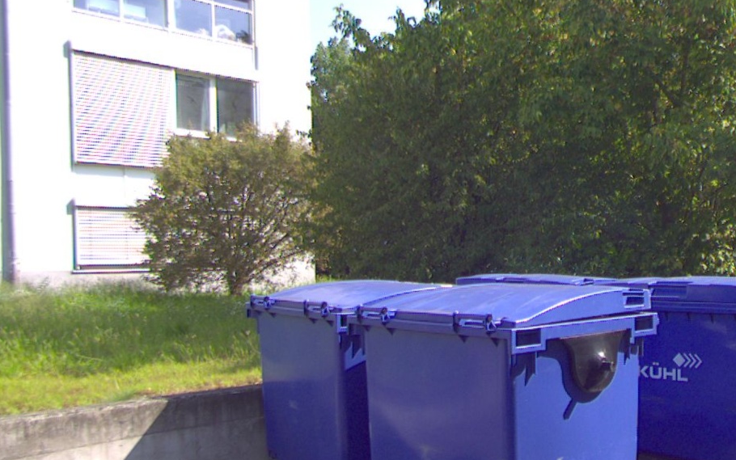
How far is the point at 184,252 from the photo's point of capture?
45.6 feet

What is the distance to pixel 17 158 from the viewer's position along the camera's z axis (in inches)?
658

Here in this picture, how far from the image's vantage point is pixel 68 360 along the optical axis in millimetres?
6529

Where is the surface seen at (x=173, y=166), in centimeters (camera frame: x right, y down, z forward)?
(-321, -102, 1414)

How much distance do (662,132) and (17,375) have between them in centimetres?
570

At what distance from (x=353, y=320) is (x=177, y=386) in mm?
1891

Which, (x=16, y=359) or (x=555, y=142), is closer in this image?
(x=16, y=359)

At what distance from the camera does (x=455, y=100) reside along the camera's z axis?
9.84 meters

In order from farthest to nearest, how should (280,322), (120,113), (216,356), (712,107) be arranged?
(120,113) → (712,107) → (216,356) → (280,322)

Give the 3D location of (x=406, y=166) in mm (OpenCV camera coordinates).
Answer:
(466, -708, 9427)

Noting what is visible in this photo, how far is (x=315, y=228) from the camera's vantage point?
39.1 ft

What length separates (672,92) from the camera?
29.5 feet

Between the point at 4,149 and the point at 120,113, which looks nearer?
the point at 4,149

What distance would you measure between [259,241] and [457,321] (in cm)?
1104

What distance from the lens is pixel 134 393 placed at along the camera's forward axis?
206 inches

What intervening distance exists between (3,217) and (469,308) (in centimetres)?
1502

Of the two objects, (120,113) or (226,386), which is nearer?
(226,386)

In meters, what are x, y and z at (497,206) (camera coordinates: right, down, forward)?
(1.60, -0.28, 9.72)

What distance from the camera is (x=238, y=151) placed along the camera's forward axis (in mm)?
14306

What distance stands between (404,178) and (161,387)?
5330 millimetres

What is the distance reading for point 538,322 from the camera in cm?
323

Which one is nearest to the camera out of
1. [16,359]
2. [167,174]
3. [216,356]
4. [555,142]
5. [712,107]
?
[16,359]

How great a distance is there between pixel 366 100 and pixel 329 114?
664 mm
